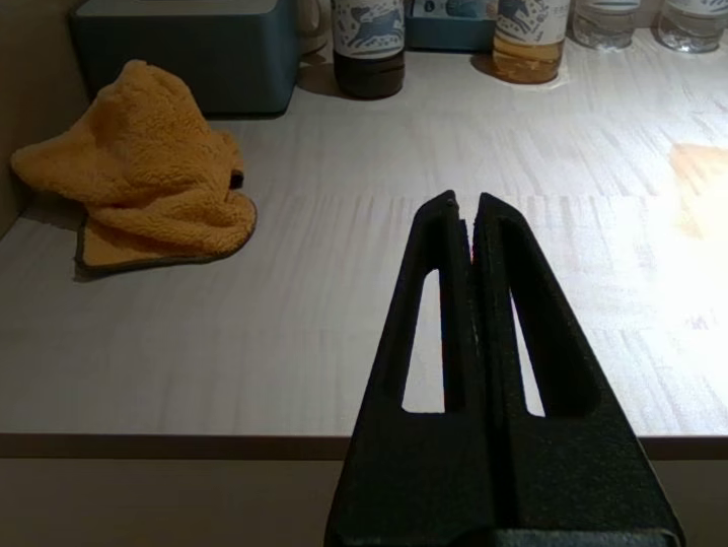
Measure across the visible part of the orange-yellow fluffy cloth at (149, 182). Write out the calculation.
True size ~ 11.4 cm
Edges: (79, 238), (214, 131)
Apparent size = sqrt((214 - 79)**2 + (238 - 131)**2) = 172 px
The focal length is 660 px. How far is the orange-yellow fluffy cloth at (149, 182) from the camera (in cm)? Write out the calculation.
Depth = focal length * true size / apparent size = 660 * 11.4 / 172 = 43.7 cm
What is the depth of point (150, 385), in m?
0.340
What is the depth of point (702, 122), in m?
0.556
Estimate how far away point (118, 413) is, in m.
0.326
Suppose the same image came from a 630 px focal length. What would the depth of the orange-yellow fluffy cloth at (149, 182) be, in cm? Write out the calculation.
Depth = focal length * true size / apparent size = 630 * 11.4 / 172 = 41.8 cm
